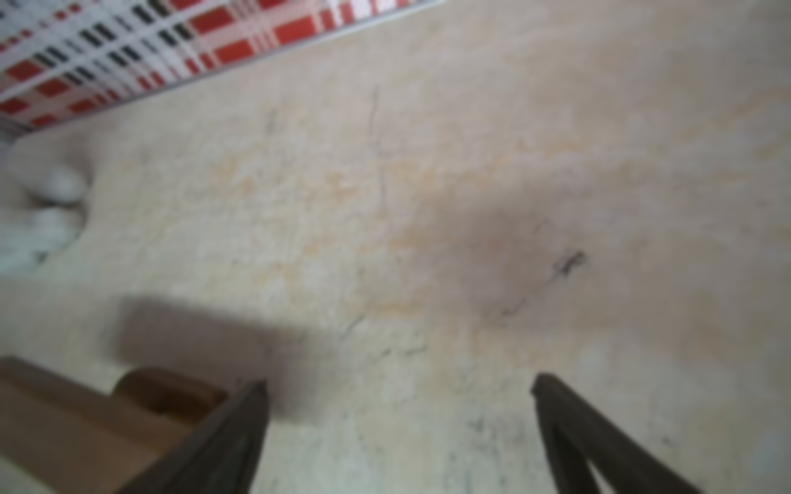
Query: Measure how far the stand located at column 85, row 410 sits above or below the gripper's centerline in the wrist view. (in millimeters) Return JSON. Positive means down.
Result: {"down_mm": 72}
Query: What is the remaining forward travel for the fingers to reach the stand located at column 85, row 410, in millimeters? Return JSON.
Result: {"value_mm": 43}
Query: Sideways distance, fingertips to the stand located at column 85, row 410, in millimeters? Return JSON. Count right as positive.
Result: {"right_mm": -190}
